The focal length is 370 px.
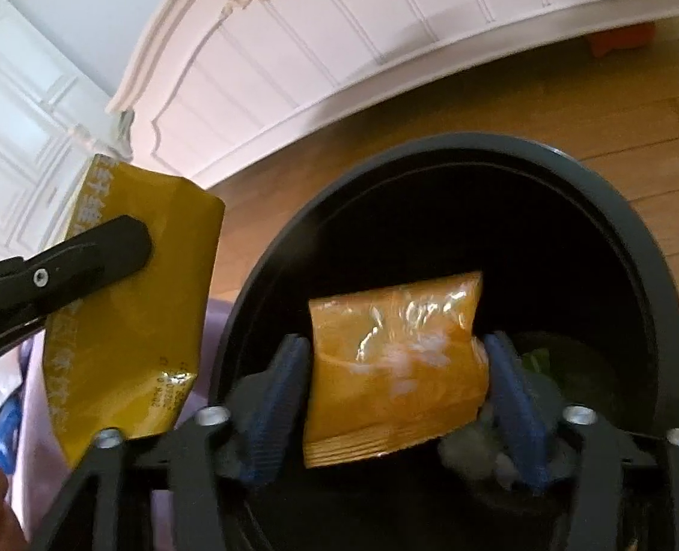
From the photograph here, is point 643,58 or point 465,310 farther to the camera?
point 643,58

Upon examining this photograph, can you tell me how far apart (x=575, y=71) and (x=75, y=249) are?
103.2 cm

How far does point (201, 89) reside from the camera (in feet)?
2.824

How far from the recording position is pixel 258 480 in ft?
0.227

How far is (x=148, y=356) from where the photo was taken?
0.112 metres

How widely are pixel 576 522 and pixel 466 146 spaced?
182 mm

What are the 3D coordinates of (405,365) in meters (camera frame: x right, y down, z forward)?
(0.018, 0.026, 0.102)

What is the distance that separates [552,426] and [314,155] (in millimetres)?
1213

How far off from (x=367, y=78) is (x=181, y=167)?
723mm

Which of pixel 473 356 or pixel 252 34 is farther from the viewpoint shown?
pixel 252 34

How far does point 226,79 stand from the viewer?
832mm

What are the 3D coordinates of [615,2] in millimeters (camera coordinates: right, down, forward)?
(553, -571, 447)

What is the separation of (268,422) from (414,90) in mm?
1161

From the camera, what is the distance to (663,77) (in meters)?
0.522

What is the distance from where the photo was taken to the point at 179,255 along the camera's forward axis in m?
0.120

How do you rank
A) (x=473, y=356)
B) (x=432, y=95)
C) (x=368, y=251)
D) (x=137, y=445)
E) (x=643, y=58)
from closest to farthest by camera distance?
1. (x=137, y=445)
2. (x=473, y=356)
3. (x=368, y=251)
4. (x=643, y=58)
5. (x=432, y=95)

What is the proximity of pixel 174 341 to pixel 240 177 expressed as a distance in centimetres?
146.8

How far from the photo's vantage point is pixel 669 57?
520mm

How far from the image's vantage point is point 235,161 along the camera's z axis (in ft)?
3.674

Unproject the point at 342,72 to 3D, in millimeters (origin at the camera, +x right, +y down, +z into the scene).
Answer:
(-4, -481, 791)

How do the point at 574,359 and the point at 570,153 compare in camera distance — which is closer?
the point at 574,359

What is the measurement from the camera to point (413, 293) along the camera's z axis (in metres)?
0.123

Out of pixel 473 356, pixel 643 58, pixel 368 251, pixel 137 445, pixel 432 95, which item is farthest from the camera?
pixel 432 95
